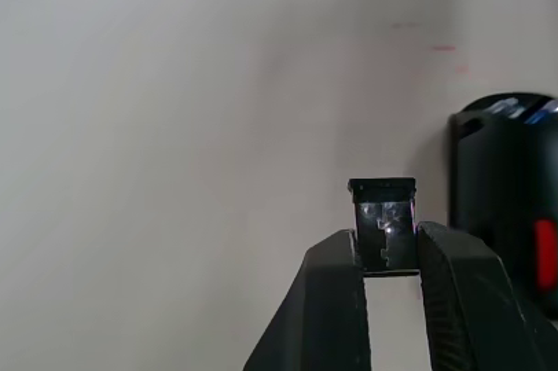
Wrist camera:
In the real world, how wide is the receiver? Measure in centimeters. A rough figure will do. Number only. 1
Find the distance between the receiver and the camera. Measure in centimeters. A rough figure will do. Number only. 10
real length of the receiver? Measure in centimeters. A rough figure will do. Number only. 2
